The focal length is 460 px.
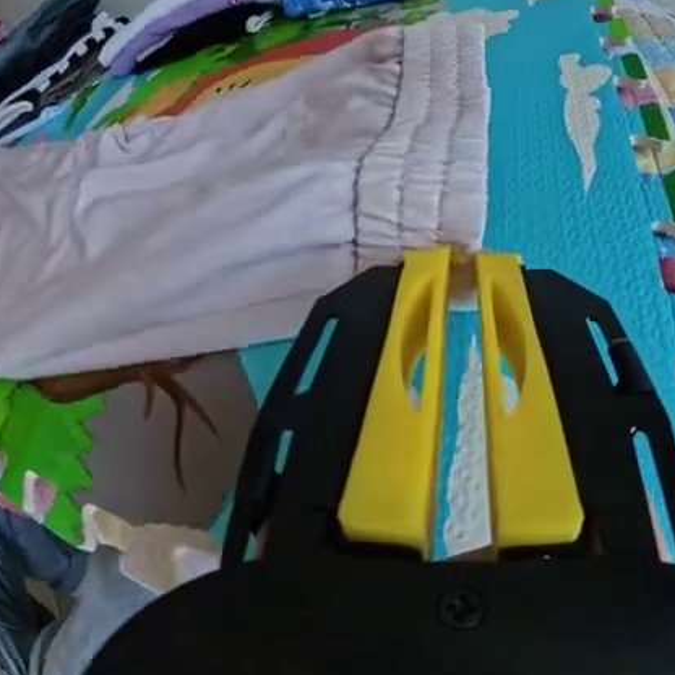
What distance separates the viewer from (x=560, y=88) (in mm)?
295

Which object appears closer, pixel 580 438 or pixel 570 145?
pixel 580 438

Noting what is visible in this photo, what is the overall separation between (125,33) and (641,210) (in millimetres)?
921

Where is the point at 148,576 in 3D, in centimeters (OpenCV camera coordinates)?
(-10.9, 13.1, 23.3)

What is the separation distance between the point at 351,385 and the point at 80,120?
0.899 metres

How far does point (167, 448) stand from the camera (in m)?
0.268

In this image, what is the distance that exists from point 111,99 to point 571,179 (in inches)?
32.08

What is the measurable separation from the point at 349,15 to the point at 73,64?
681mm

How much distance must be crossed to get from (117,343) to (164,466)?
8.9cm

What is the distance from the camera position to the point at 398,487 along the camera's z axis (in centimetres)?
6.9

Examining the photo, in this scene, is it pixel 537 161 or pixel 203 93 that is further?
pixel 203 93

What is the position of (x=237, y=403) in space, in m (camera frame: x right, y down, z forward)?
(-0.057, 0.037, 0.263)

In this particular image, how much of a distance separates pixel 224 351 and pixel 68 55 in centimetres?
97.2

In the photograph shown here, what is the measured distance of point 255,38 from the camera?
630mm

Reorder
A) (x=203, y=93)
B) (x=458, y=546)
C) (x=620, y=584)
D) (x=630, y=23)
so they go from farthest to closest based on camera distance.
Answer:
1. (x=203, y=93)
2. (x=630, y=23)
3. (x=458, y=546)
4. (x=620, y=584)

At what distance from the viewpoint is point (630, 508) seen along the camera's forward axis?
56 millimetres

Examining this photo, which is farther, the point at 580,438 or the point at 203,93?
the point at 203,93

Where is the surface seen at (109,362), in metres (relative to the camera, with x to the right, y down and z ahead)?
(-0.158, 0.021, 0.307)

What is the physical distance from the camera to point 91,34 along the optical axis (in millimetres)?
862

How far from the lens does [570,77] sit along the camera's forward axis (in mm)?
299

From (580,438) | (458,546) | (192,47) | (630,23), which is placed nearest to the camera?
(580,438)

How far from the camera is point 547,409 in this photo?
0.072m

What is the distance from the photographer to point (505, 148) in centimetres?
28.5
